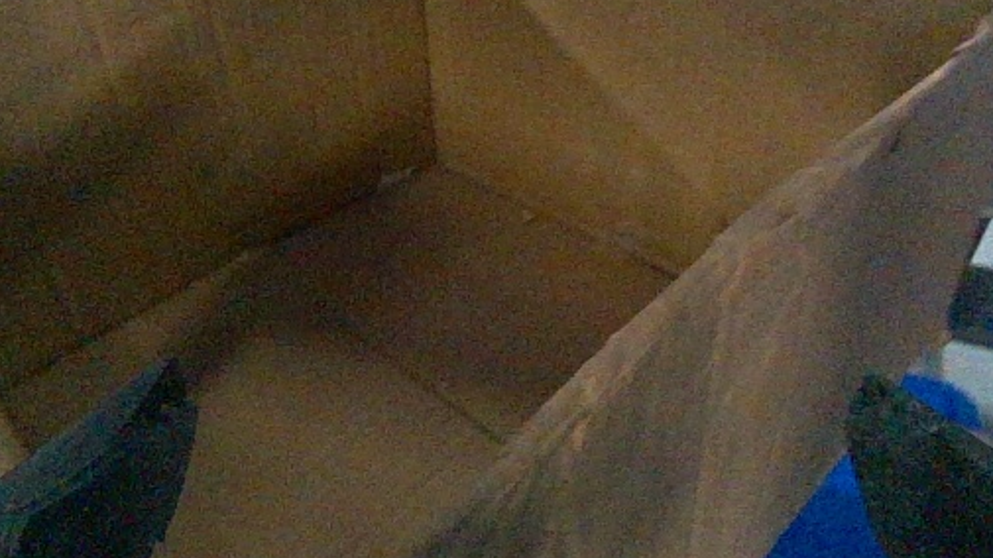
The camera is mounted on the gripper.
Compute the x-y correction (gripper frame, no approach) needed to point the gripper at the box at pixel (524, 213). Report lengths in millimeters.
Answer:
36 to the right and 173 down
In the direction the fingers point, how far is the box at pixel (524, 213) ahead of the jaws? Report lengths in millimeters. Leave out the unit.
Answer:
340
